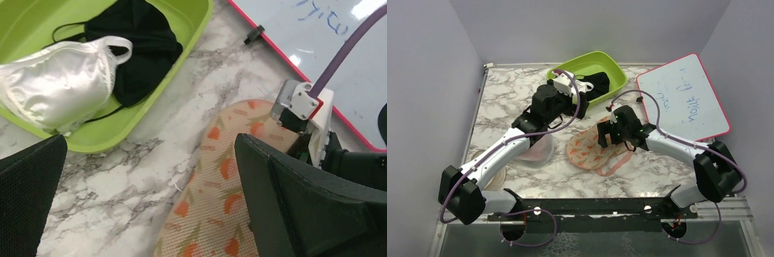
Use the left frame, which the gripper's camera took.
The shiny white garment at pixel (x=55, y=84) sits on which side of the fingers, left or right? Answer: left
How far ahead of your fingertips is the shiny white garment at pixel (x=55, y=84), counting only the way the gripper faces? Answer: 17 centimetres
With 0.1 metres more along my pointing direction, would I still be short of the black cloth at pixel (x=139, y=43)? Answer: yes
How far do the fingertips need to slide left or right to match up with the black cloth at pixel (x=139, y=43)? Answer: left: 3 centimetres
